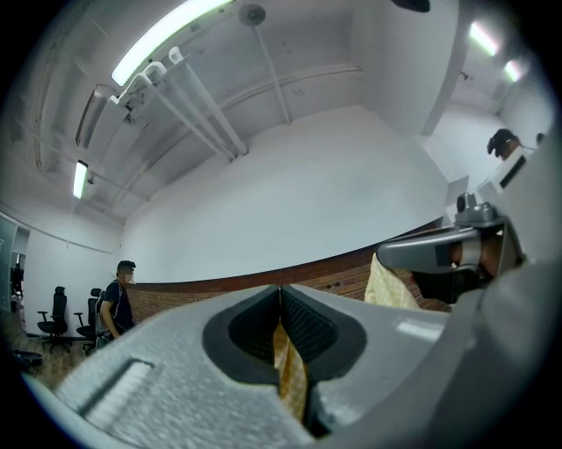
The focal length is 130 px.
Q: What's the camera's distance to the spot at pixel [209, 176] in m? Return JSON.
A: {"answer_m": 1.57}
Q: Between the spot at pixel [248, 287] and the spot at pixel [381, 231], what's the distance in m? Return JSON.
A: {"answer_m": 1.23}
Q: Estimate the camera's range to the spot at pixel [248, 287]. I need it in m. Return JSON.
A: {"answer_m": 1.14}
Q: What's the camera's distance to the spot at pixel [188, 302] in m? Return JSON.
A: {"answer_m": 1.27}
Q: How far into the scene is the spot at pixel [381, 231], counting from the camera in m? Return JSON.
A: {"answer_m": 0.86}
Q: is the spot at pixel [243, 149] behind the spot at pixel [208, 163] depth-wise
Return JSON.
A: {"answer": false}
